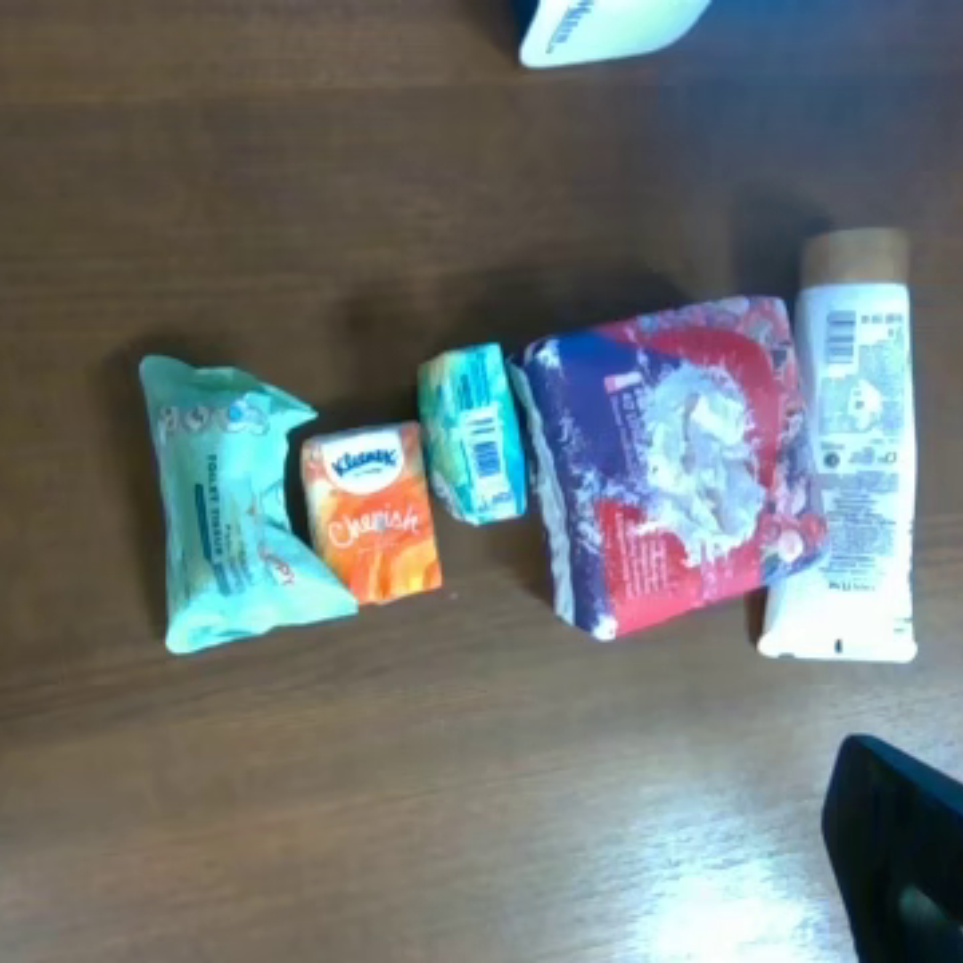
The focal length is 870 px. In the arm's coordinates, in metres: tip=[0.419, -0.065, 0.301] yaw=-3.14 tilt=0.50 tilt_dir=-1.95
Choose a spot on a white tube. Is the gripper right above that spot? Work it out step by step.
White tube: pixel (838, 616)
Where the gripper would land: (271, 567)
Error right in the picture ≈ 0.282 m
Error up in the picture ≈ -0.028 m
Picture right, in the arm's axes = (cos(yaw), sin(yaw)) = (cos(-3.14), sin(-3.14)) = (-1.000, -0.002)
Picture up, in the arm's axes = (-sin(yaw), cos(yaw)) = (0.002, -1.000)
Move = error right × picture right + error up × picture up = 0.282 × (-1.000, -0.002) + (-0.028) × (0.002, -1.000) = (-0.282, 0.027) m
Target = tip + move = (0.419, -0.065) + (-0.282, 0.027) = (0.137, -0.038) m
Length of the move = √((-0.282)² + 0.027²) = 0.283 m
Lined up (within 0.02 m)? 0.283 ≥ 0.02, so no
